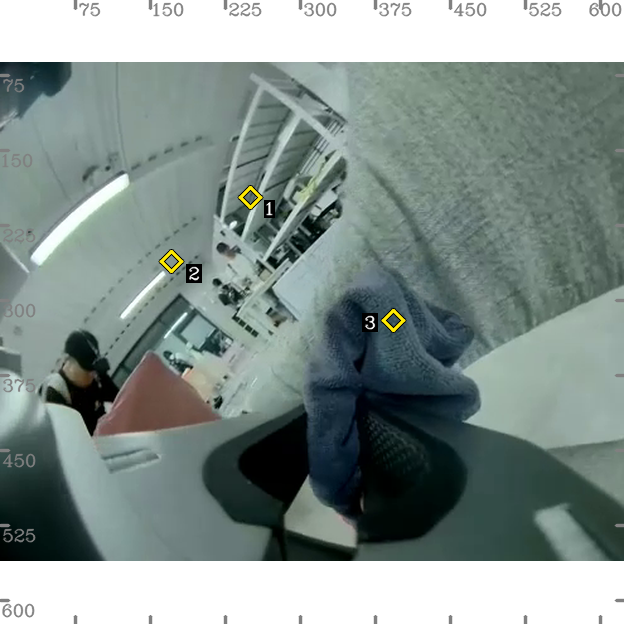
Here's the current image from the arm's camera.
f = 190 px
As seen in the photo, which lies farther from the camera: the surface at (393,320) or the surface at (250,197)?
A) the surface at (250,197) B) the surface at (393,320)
A
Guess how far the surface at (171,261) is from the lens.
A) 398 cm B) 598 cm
A
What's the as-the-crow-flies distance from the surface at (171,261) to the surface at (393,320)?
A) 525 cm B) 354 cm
A
